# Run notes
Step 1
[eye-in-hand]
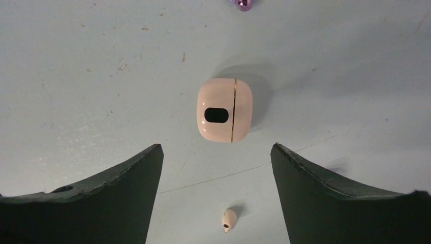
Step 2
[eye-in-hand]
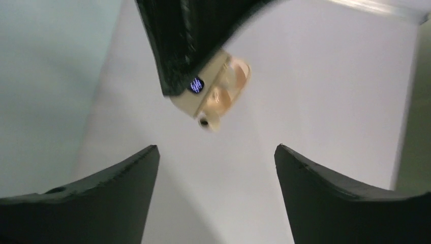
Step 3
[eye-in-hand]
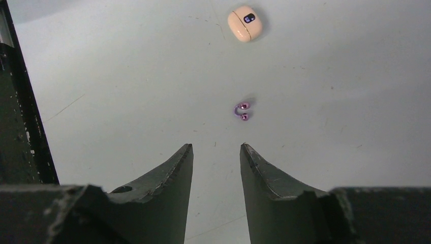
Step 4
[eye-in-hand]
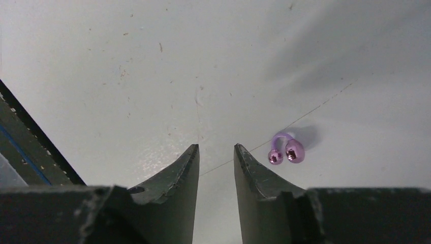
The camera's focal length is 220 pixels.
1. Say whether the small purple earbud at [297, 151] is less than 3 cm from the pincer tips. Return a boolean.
False
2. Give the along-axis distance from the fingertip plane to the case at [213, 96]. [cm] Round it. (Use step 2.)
Approx. 3 cm.
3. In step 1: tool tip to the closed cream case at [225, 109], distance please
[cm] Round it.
Approx. 3 cm.
